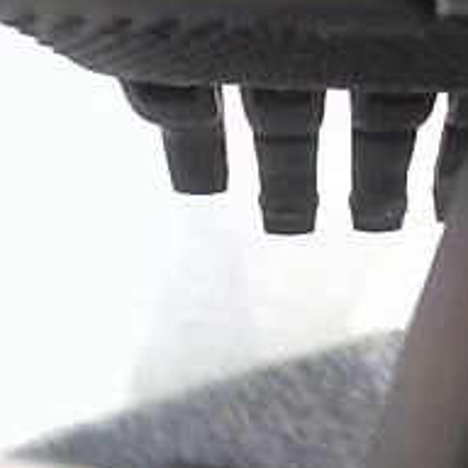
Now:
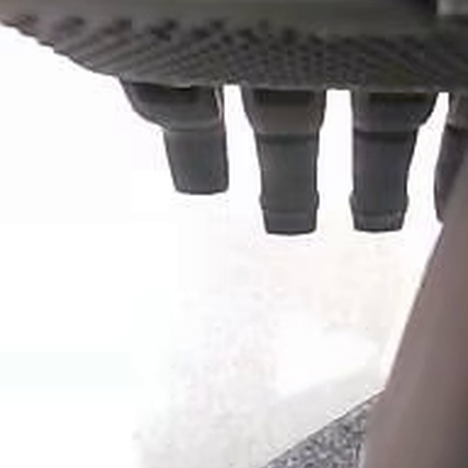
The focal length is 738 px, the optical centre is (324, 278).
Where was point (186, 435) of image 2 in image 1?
[153, 322]
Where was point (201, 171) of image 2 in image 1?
on the gripper
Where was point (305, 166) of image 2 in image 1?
on the gripper
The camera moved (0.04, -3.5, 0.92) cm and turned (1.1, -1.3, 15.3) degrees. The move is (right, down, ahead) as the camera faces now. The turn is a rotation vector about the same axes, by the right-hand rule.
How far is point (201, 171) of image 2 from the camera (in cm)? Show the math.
In image 1: it moves with the camera, so can't triangulate
Depth ≈ 18.9 cm
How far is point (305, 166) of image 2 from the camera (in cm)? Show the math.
In image 1: it moves with the camera, so can't triangulate
Depth ≈ 18.5 cm
